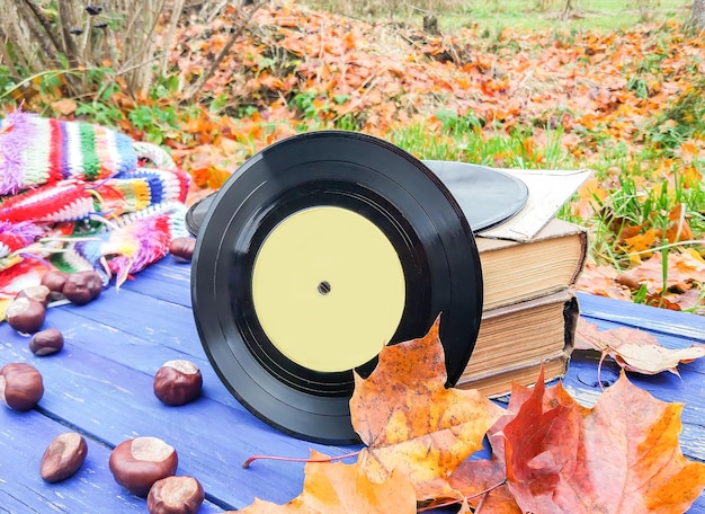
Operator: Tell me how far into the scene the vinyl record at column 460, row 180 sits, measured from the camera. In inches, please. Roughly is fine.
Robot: Its depth is about 23 in.
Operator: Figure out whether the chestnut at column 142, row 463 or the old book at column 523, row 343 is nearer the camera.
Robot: The chestnut, by the look of it.
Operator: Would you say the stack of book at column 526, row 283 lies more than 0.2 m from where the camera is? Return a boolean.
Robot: true
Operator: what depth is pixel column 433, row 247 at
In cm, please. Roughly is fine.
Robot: Close to 47 cm.
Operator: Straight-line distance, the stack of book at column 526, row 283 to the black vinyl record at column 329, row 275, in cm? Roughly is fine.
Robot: Best guess: 13 cm.
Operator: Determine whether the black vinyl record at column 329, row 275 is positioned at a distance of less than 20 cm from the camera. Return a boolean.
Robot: false
